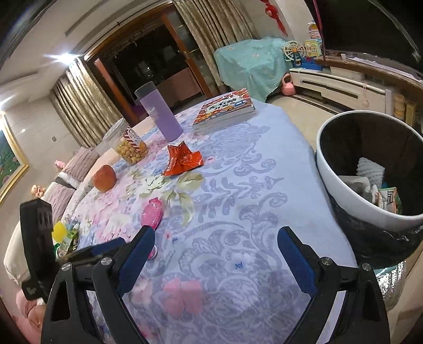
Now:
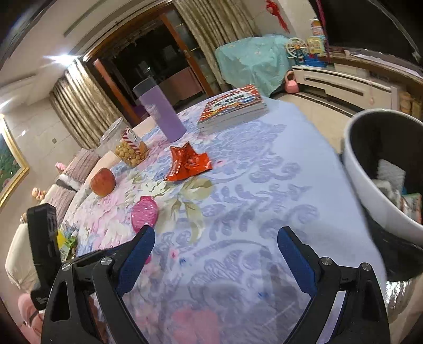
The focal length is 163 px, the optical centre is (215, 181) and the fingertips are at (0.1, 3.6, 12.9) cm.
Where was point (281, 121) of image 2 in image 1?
[267, 123]
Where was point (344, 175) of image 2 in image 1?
[314, 169]
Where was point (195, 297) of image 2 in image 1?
[184, 269]
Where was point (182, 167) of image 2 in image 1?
[177, 163]
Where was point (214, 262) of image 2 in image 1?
[200, 239]
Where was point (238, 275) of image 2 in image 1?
[219, 250]
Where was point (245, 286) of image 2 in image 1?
[224, 259]
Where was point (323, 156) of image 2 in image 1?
[298, 153]
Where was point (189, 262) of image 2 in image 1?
[181, 241]
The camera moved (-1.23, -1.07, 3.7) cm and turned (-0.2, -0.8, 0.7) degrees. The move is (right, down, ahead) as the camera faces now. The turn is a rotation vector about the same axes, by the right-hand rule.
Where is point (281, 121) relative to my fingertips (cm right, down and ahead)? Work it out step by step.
In image 1: (267, 123)
Lens distortion: too large to triangulate
Depth by eye ≈ 25.9 cm
Right of the camera ≈ 11.9 cm
Down from the camera ≈ -10.8 cm
Offset = (right, down, depth) - fingertips = (11.9, -10.8, 25.9) - (0.1, 3.6, 12.9) = (11.8, -14.4, 13.0) cm
Between the fingers? no
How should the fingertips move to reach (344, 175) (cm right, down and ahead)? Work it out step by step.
In image 1: (314, 169)
Lens distortion: too large to triangulate
Depth by eye ≈ 12.4 cm
Right of the camera ≈ 12.9 cm
Down from the camera ≈ -0.6 cm
Offset = (right, down, depth) - fingertips = (12.9, -0.6, 12.4) - (0.1, 3.6, 12.9) = (12.8, -4.2, -0.5) cm
Between the fingers? no
